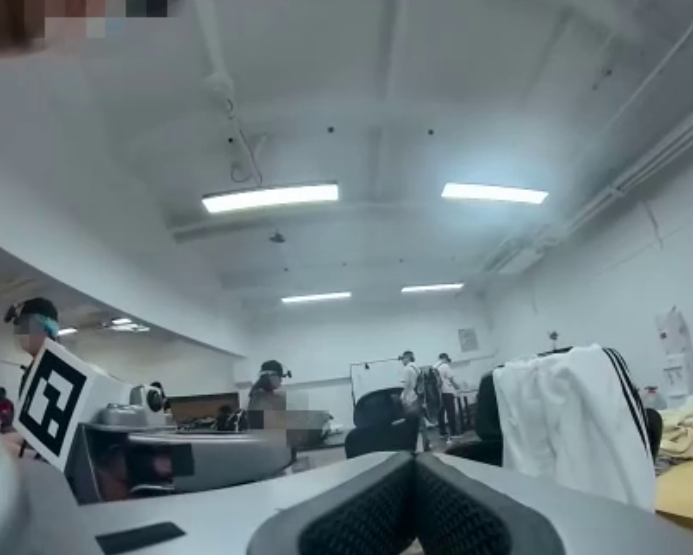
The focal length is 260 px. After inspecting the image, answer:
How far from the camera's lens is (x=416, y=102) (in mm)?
2477

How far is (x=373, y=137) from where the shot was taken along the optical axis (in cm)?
289.4

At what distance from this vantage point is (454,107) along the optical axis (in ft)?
8.136

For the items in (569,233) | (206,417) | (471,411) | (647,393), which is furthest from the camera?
(206,417)

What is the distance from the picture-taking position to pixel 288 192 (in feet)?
7.925

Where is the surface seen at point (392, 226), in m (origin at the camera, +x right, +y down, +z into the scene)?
(0.701, -0.819, 4.136)

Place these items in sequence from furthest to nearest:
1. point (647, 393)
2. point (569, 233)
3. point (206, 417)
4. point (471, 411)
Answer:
point (206, 417) → point (471, 411) → point (569, 233) → point (647, 393)

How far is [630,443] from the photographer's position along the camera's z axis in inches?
8.08

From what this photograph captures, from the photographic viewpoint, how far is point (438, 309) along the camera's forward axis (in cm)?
565.2

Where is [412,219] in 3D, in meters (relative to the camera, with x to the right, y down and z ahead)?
(0.993, -0.916, 3.971)

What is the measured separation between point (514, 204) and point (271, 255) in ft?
13.489

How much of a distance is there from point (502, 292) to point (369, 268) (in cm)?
297.8

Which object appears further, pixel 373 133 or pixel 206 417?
pixel 206 417

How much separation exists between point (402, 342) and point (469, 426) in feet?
7.622

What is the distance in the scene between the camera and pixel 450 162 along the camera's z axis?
314.1 centimetres

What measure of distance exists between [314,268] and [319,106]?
3069 millimetres

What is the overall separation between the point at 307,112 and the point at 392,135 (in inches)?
36.83

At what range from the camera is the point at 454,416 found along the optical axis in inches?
148.35

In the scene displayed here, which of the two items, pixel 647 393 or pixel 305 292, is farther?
pixel 305 292

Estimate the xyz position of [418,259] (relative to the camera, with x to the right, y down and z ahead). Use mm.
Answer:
(1374, -381, 4996)

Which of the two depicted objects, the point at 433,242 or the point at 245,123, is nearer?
the point at 245,123

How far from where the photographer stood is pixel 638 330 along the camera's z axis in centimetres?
184.3

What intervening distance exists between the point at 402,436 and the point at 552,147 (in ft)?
12.450
